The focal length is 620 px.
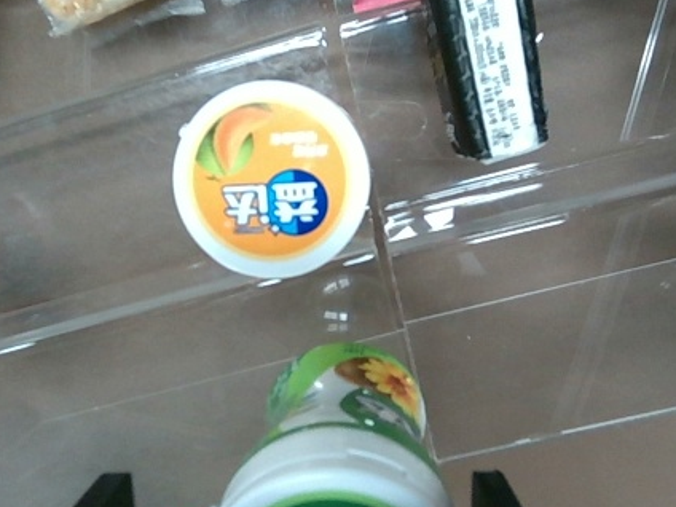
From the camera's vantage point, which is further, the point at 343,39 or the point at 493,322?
the point at 493,322

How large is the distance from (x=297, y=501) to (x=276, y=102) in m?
0.101

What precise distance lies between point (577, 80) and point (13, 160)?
30.8cm

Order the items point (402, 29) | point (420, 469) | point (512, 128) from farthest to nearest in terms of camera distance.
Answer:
point (402, 29) > point (512, 128) > point (420, 469)

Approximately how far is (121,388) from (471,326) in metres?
0.204

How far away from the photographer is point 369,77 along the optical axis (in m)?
0.323

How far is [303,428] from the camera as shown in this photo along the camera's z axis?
0.439 ft

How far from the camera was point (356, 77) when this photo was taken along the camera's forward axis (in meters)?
0.323

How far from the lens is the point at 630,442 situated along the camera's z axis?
358 millimetres

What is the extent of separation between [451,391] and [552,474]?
8.3 cm

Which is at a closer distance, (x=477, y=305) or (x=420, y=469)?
(x=420, y=469)

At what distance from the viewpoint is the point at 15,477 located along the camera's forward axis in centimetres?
21.4

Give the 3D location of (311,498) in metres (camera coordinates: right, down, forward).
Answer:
(-0.005, 0.047, 0.117)

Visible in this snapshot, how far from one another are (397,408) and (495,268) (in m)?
0.208

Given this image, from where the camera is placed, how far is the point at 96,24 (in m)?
0.324

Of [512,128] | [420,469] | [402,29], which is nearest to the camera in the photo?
[420,469]

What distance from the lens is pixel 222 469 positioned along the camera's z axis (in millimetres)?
212

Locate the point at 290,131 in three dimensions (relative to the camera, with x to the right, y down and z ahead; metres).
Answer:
(-0.013, -0.033, 0.166)

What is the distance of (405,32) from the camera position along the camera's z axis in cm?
31.6

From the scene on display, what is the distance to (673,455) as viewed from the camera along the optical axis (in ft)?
1.176

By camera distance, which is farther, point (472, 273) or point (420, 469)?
point (472, 273)

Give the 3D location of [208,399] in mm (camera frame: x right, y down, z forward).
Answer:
(-44, 50, 209)

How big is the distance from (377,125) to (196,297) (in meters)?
0.163
